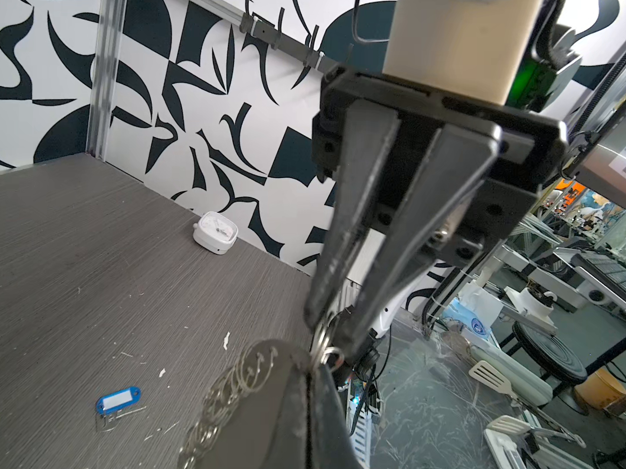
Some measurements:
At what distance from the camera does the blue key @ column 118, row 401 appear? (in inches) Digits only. 14.8
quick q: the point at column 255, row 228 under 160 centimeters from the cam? Yes.
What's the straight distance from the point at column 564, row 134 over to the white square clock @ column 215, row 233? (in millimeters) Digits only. 653
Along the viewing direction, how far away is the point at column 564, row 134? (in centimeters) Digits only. 10.8
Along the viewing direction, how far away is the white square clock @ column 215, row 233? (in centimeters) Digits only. 67.5
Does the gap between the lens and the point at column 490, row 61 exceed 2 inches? Yes.
